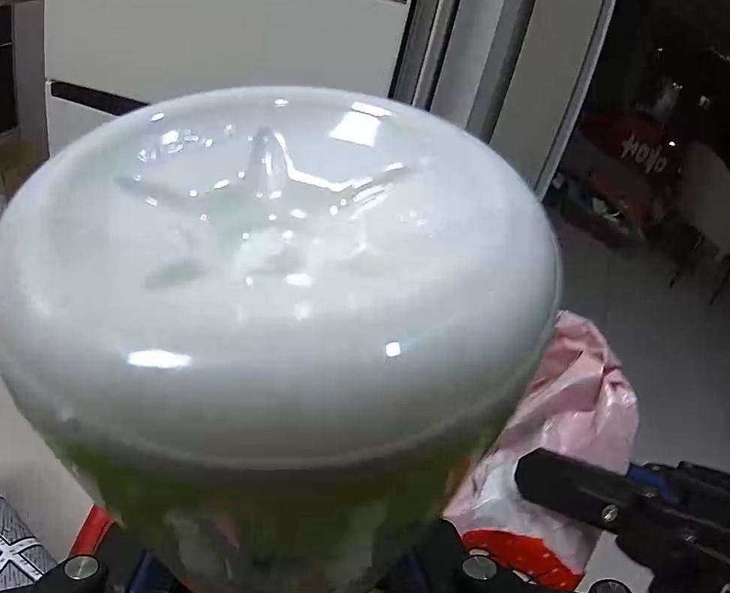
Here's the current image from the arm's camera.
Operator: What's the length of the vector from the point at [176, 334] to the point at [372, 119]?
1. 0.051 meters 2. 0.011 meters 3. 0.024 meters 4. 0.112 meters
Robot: 1. 0.051 meters
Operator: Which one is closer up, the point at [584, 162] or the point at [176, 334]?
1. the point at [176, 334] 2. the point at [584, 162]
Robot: 1. the point at [176, 334]
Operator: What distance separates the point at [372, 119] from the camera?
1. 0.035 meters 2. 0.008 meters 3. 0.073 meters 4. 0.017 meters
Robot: 3. 0.073 meters
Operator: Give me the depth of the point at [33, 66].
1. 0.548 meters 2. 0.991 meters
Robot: 2. 0.991 meters
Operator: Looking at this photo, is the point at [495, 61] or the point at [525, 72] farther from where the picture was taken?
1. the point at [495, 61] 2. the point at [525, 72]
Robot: 2. the point at [525, 72]
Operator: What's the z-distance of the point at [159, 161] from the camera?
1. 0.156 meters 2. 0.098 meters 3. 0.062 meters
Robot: 3. 0.062 meters
